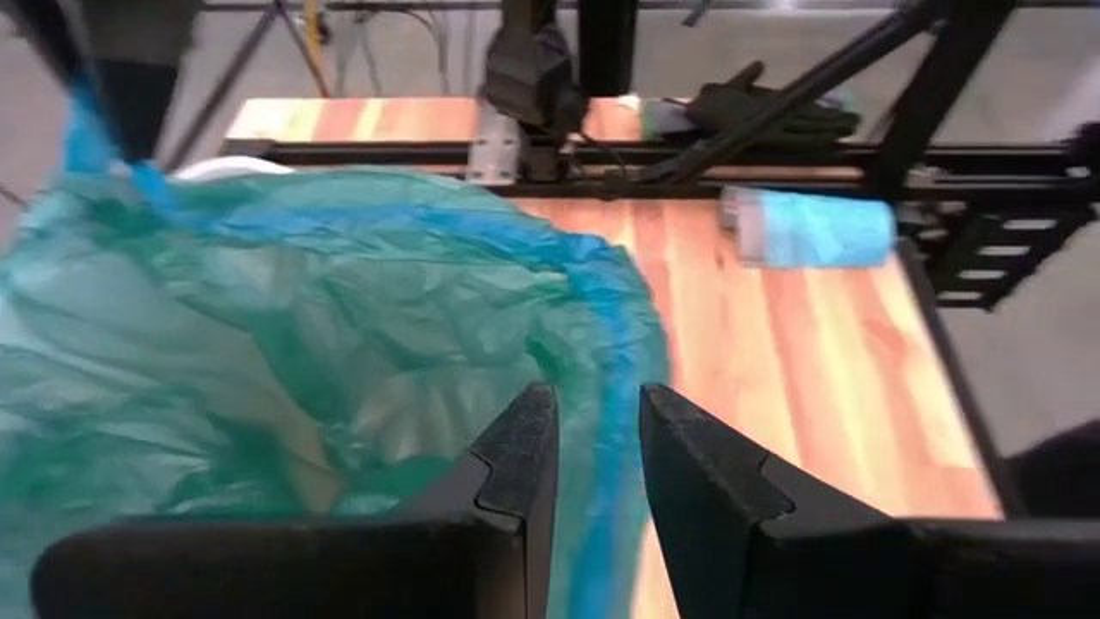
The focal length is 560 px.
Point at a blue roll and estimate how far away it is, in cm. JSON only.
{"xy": [803, 231], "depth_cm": 54.9}
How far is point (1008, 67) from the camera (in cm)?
202.3
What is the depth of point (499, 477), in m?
0.067
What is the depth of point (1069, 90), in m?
1.928
